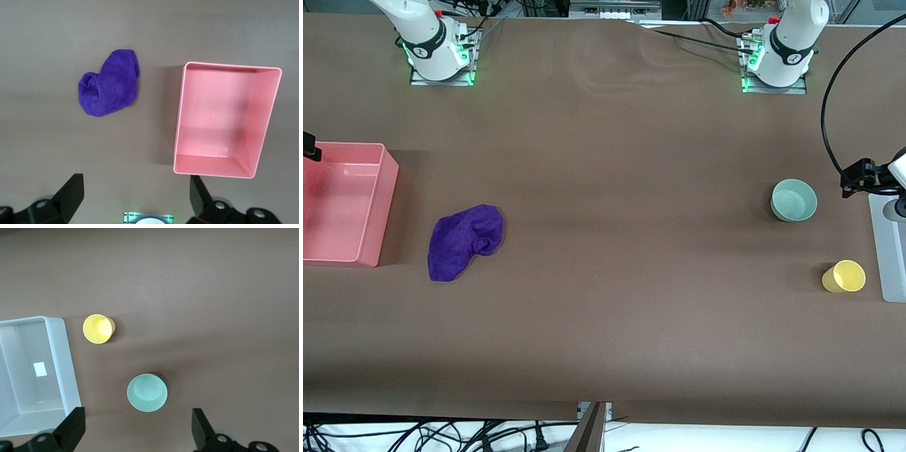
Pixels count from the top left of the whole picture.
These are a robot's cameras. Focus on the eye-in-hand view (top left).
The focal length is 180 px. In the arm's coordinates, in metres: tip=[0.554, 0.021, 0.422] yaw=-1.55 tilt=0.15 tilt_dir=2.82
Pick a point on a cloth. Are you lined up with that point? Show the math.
Cloth: pixel (111, 84)
Spot straight below the gripper: (152, 97)
Error right in the picture ~ -0.122 m
Error up in the picture ~ 0.043 m
Picture right, in the arm's axes = (cos(yaw), sin(yaw)) = (cos(-1.55), sin(-1.55)) = (0.021, -1.000)
Picture up, in the arm's axes = (-sin(yaw), cos(yaw)) = (1.000, 0.021)
Move = error right * picture right + error up * picture up = -0.122 * (0.021, -1.000) + 0.043 * (1.000, 0.021) = (0.040, 0.123) m
Target = tip + move = (0.554, 0.021) + (0.040, 0.123) = (0.594, 0.144) m
Distance to move = sqrt(0.040**2 + 0.123**2) = 0.129 m
Lined up (within 0.02 m)? 0.129 >= 0.02, so no
